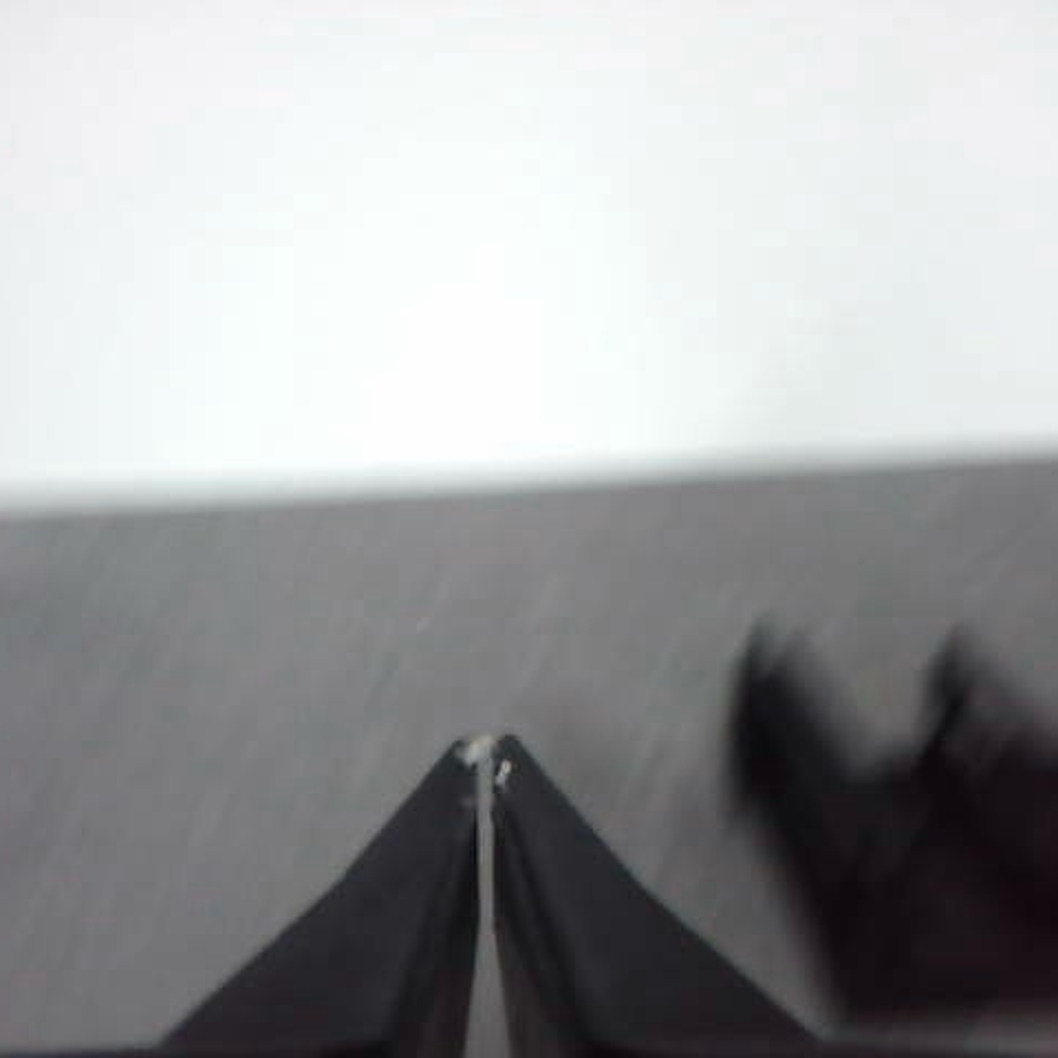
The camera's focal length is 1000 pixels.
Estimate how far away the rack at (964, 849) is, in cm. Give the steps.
Actual size ≈ 12.9 cm
Edges: (950, 641), (952, 1011)
Size in the image = sqrt((952 - 950)^2 + (1011 - 641)^2) = 370 px
Distance from the camera = focal length * actual size / size in the image = 1000 * 12.9 / 370 = 34.9 cm
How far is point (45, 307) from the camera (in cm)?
67.3
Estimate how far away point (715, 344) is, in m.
0.723
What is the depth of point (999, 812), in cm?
35.9
